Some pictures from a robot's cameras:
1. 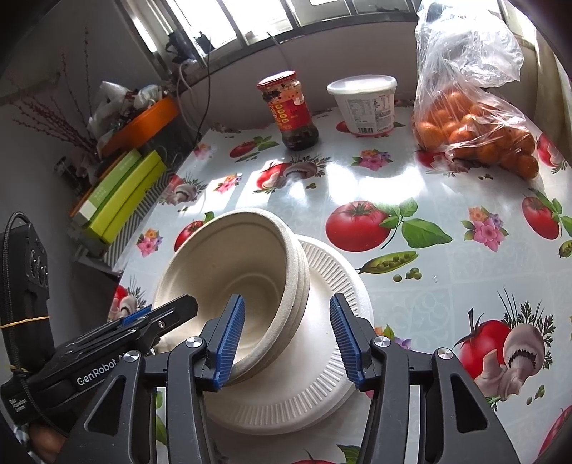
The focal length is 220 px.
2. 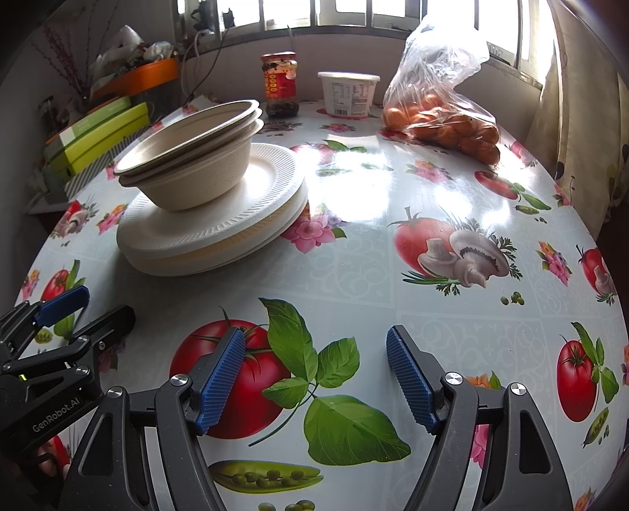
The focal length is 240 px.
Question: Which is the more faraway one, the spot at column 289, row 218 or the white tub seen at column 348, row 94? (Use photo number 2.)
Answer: The white tub seen at column 348, row 94 is further away.

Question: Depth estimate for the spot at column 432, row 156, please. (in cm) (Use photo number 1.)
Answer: Approximately 23.9 cm.

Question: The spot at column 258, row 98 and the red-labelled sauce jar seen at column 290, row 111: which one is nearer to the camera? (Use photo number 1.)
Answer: The red-labelled sauce jar seen at column 290, row 111 is closer.

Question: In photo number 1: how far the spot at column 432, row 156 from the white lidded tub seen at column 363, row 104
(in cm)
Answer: I'd say 12.8 cm.

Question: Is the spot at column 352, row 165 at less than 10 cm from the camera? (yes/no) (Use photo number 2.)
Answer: no

